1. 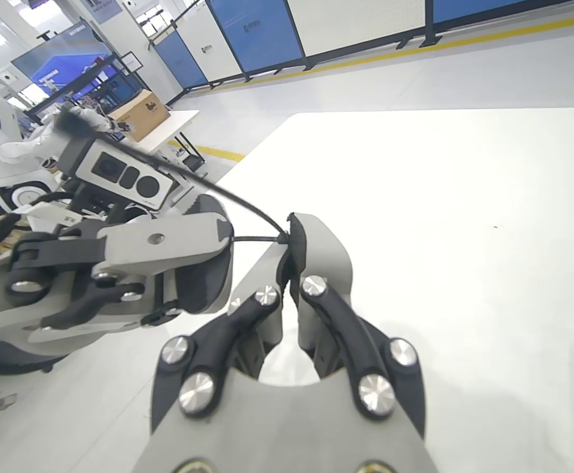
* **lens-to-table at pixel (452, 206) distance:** 275 millimeters
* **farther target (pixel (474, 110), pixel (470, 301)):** pixel (474, 110)
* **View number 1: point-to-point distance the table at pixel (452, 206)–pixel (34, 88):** 5101 millimeters
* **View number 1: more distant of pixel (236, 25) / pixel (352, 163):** pixel (236, 25)
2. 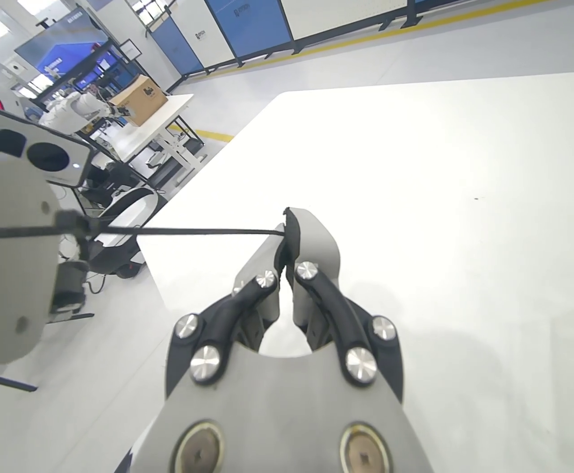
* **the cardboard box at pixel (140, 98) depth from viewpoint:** 1448 millimeters
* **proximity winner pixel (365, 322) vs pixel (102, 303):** pixel (365, 322)
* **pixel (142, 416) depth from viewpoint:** 982 millimeters
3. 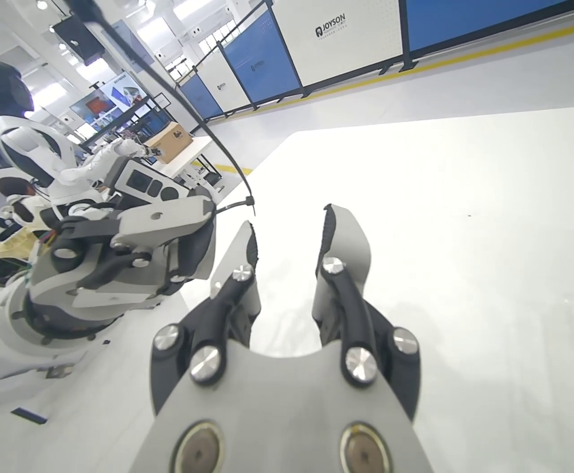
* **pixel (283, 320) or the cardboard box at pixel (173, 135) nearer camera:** pixel (283, 320)
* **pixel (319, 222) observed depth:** 373 millimeters
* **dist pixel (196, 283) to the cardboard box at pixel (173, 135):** 1690 millimeters
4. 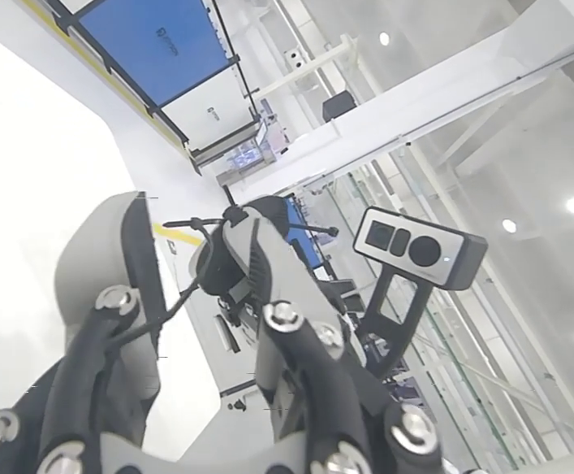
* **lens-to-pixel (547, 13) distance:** 2860 millimeters
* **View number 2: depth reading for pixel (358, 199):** 289 millimeters
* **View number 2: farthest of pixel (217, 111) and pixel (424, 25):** pixel (217, 111)
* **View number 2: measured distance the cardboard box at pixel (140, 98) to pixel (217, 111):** 1418 millimeters
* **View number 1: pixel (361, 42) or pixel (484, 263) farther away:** pixel (361, 42)
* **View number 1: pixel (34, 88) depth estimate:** 3331 millimeters
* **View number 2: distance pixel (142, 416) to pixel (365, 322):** 1521 millimeters
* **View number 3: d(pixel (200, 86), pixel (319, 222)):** 5086 millimeters
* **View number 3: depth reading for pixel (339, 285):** 81 millimeters
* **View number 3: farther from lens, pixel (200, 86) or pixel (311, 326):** pixel (200, 86)
